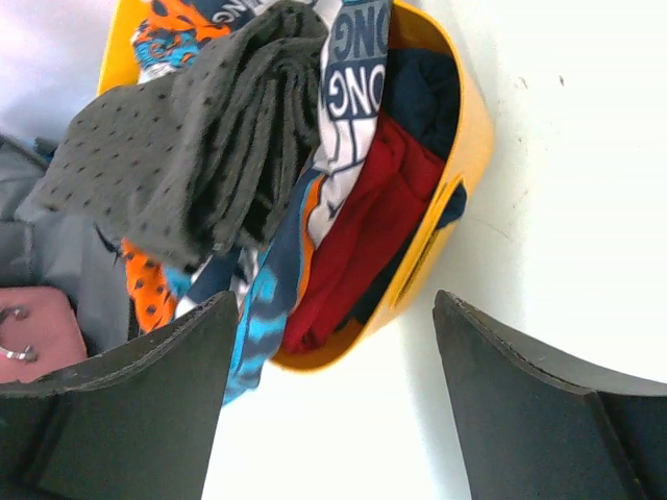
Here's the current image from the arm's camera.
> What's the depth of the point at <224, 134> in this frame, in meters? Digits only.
0.216
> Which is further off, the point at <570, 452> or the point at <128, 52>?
point at <128, 52>
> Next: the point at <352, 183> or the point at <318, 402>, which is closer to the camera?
point at <352, 183>
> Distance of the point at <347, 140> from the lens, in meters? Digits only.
0.195
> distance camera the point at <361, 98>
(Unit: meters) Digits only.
0.189
